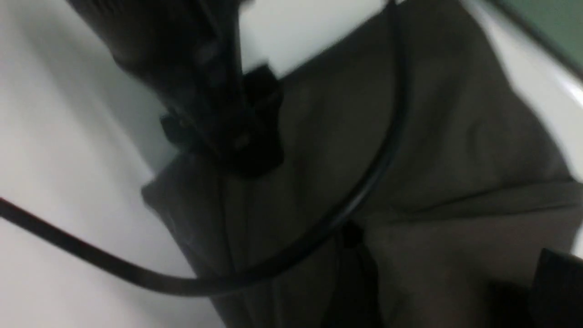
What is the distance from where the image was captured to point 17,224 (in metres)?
0.27

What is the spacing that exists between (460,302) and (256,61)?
0.21 metres

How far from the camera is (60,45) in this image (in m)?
0.32

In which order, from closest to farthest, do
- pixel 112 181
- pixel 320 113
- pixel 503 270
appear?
pixel 503 270
pixel 320 113
pixel 112 181

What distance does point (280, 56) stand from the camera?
30.4cm

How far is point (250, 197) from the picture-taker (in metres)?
0.24

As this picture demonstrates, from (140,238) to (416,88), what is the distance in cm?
19.3

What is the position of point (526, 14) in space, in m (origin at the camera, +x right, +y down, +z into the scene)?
(0.169, -0.117, 0.309)

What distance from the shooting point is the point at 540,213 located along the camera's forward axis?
0.23 m

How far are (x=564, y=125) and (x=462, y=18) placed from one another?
0.331 ft

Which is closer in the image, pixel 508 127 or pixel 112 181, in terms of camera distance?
pixel 508 127

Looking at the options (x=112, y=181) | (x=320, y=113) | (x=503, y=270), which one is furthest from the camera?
(x=112, y=181)

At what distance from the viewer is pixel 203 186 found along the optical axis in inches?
10.08

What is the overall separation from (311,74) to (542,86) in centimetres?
16.5

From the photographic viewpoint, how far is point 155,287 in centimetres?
24.5

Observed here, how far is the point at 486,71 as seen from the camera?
0.801ft

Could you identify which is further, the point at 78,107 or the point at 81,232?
the point at 78,107

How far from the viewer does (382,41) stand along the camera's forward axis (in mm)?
255

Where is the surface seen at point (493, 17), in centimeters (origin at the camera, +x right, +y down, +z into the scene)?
(14.3, -11.4, 30.7)

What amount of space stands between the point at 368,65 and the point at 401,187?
7.7 cm

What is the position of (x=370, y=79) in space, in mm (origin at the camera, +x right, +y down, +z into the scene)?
(42, -55, 248)

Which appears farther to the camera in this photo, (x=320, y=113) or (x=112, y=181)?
(x=112, y=181)

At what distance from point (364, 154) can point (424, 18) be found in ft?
0.32
